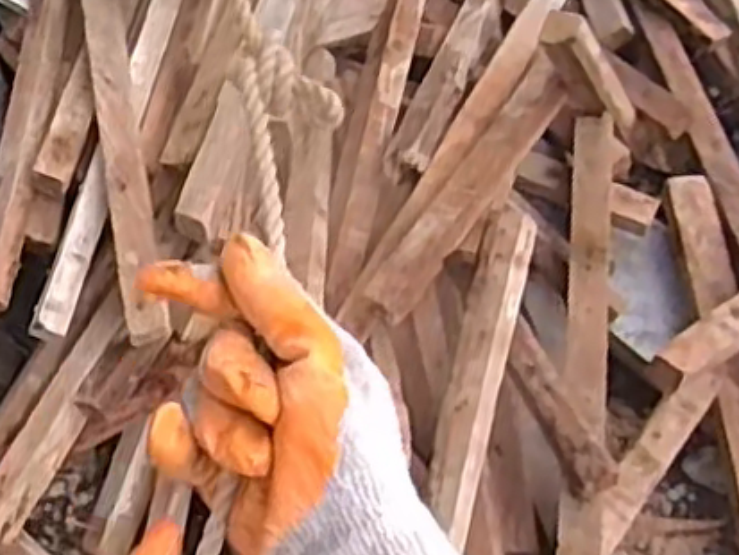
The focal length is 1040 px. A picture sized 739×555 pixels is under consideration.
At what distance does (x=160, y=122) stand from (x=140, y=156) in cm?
7.2

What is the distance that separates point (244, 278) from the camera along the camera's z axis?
1.434ft

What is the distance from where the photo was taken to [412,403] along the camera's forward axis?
1.409m

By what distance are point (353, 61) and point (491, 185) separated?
12.99 inches

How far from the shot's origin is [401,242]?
138.1 centimetres

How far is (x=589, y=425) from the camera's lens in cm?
132.1

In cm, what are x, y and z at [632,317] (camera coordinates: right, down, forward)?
(37.7, 5.5, 159.1)

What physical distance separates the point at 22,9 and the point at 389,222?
694 millimetres

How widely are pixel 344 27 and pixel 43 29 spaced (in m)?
0.476

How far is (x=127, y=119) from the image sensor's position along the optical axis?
4.633 feet

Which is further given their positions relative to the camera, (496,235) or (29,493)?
(496,235)

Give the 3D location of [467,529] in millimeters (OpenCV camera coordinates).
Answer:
(112, 296, 1293)

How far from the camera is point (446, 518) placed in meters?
1.298

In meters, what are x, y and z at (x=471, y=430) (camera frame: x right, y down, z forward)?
(0.119, 0.183, 1.312)

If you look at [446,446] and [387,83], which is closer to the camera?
[446,446]

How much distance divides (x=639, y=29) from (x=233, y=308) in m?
1.533

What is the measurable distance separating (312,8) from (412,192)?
346 mm

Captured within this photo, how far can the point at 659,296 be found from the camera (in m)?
1.584

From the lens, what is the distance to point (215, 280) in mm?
444

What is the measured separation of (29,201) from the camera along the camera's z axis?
4.519 ft
